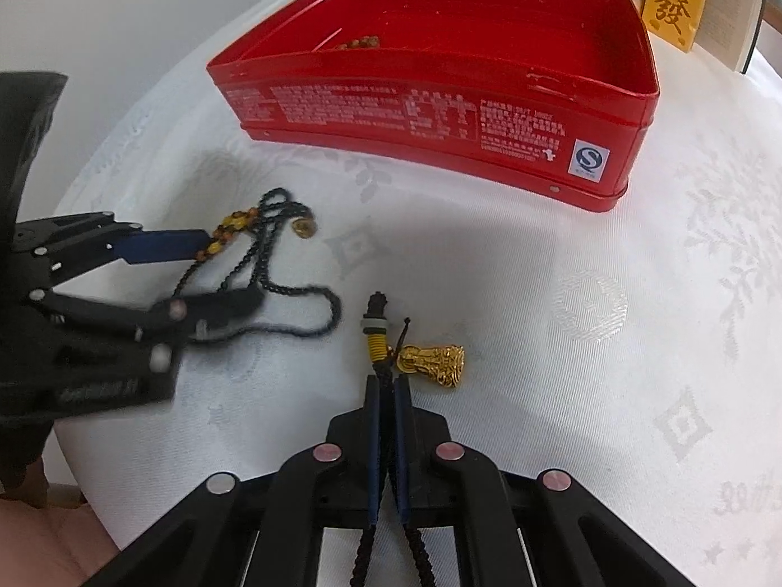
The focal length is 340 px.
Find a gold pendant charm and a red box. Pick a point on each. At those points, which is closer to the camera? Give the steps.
Gold pendant charm: at (440, 363), depth ≈ 12.3 cm
Red box: at (514, 72), depth ≈ 9.8 cm
Compare the depths: 9.8 < 12.3
Answer: red box
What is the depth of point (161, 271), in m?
0.185
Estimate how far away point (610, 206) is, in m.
0.131
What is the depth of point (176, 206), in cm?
21.0
